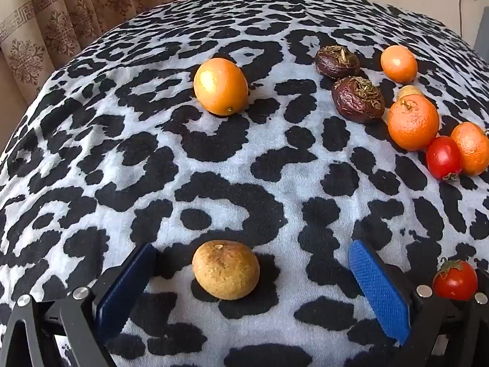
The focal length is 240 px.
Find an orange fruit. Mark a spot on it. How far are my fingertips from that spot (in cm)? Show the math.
Where the fingertips would meet: at (250, 236), depth: about 13.1 cm
Orange fruit: at (220, 85), depth: about 14.5 cm
Forward = object depth - fingertip depth = 14.5 - 13.1 = 1.4 cm
Right of the fingertips: about -1.9 cm
Down from the fingertips: about -9.2 cm
Straight-line distance = sqrt(forward^2 + right^2 + down^2) = sqrt(1.4^2 + (-1.9)^2 + (-9.2)^2) = 9.5 cm
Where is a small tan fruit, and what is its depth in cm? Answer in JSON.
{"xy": [226, 268], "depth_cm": 8.4}
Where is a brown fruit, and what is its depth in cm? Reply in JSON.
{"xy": [357, 99], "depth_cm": 14.6}
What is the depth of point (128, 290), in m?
0.077
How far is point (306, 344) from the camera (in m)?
0.079
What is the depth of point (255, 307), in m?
0.092
